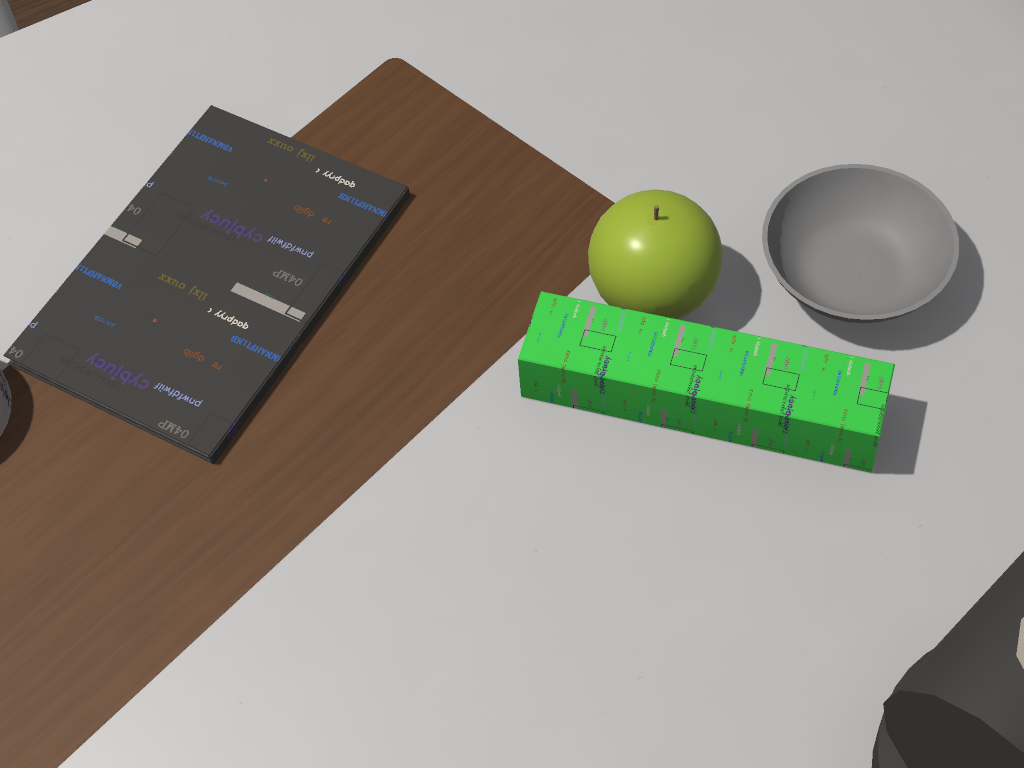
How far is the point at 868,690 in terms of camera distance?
2.937 ft

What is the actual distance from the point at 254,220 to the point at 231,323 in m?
0.075

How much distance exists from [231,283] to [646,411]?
25.7cm

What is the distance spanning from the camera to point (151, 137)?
3.669ft

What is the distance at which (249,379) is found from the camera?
1004mm

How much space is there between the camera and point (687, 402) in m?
0.955

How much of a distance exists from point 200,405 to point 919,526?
1.307ft

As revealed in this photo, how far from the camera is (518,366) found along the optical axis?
0.973m

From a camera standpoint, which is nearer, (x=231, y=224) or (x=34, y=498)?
(x=34, y=498)

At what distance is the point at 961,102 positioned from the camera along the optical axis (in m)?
1.099

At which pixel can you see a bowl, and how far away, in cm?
[860,242], 104.1 cm

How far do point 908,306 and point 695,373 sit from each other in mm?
136

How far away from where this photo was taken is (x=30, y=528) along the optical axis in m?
0.970

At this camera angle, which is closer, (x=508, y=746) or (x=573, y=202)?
(x=508, y=746)

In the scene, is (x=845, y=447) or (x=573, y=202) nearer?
(x=845, y=447)

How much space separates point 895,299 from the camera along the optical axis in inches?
40.00

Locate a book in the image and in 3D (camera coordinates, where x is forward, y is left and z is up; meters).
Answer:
[209,282], at (1.042, 0.177, 0.059)

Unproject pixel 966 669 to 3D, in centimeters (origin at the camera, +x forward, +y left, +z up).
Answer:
(73.2, -18.7, -11.7)

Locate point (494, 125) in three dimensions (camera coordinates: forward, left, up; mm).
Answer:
(1109, 11, 161)
